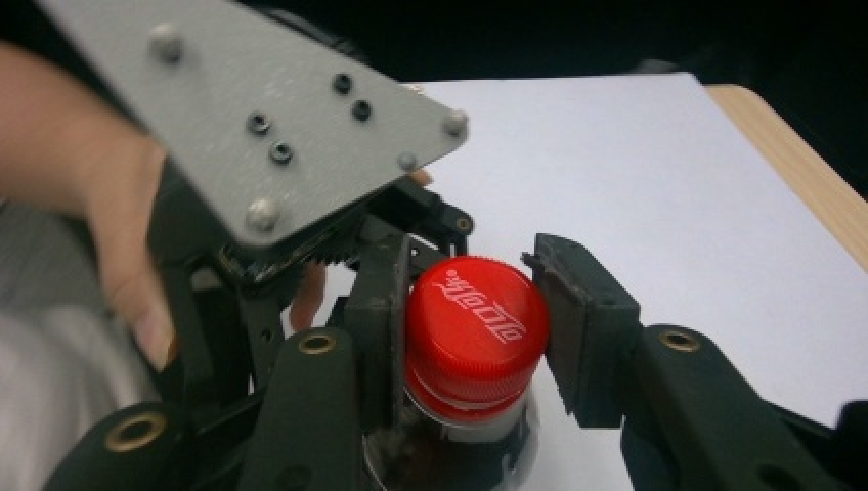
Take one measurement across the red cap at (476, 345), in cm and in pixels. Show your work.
Real span: about 3.2 cm
Endpoints: (473, 419), (481, 258)
Apparent span = sqrt((481 - 473)^2 + (419 - 258)^2) = 161 px
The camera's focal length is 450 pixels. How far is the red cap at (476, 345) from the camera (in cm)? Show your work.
Depth = focal length * real span / apparent span = 450 * 3.2 / 161 = 8.9 cm
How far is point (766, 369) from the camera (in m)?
0.31
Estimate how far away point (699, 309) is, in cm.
33.7
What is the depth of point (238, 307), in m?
0.13
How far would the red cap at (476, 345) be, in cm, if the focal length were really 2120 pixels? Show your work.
Depth = focal length * real span / apparent span = 2120 * 3.2 / 161 = 42.1 cm
